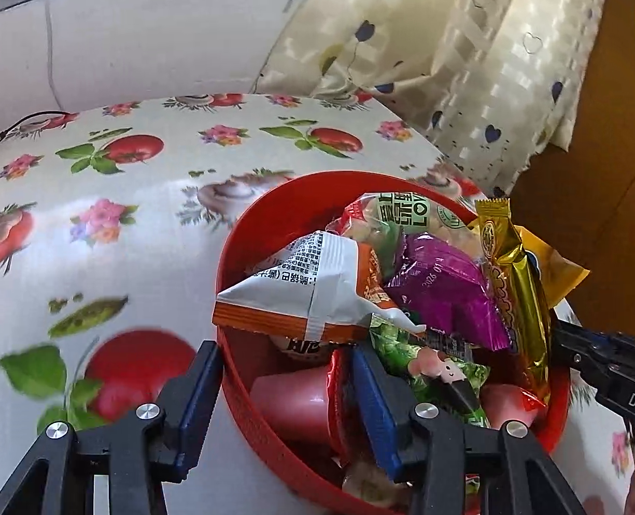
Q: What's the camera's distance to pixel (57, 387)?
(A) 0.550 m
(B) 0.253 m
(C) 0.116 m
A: (C)
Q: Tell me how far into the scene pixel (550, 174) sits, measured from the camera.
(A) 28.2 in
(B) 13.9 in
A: (A)
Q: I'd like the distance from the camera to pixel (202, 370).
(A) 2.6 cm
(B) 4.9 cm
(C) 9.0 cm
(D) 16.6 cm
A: (C)
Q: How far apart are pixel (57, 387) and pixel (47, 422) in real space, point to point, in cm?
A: 2.1 cm
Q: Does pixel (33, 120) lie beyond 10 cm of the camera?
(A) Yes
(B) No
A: (A)
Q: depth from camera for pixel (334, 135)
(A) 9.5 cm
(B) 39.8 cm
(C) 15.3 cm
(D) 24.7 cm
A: (B)
